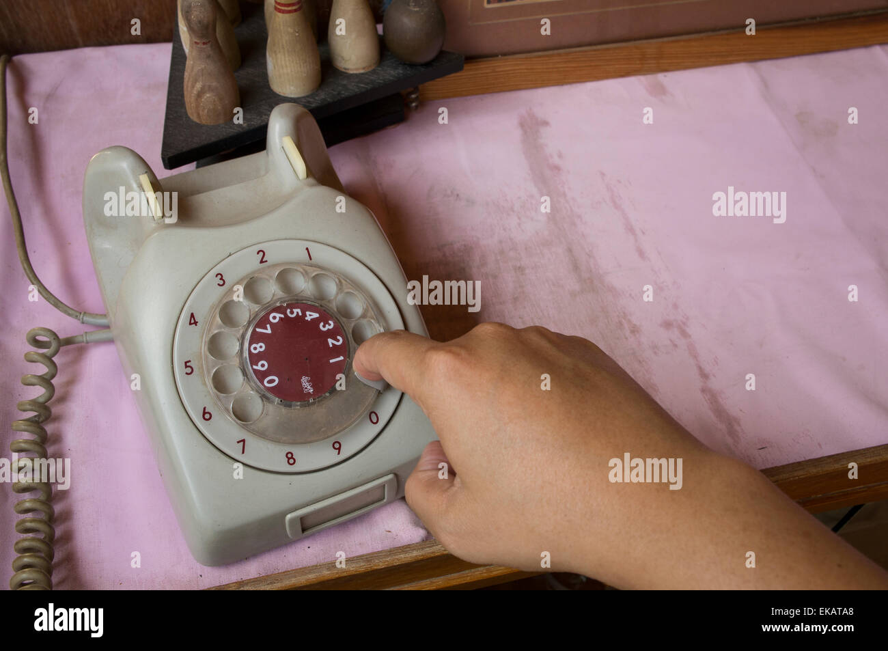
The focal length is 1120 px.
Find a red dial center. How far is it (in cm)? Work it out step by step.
Position in the image: (296, 352)
Opposite edges: (247, 352), (347, 351)
Size in pixels = sqrt((347 - 247)^2 + (352 - 351)^2) = 100 px
Real size ≈ 4.5 cm
Distance = focal length * real size / size in pixels = 1120 * 4.5 / 100 = 50.4 cm
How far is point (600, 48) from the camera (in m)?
0.715
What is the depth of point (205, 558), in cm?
49.3
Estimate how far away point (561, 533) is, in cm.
44.1
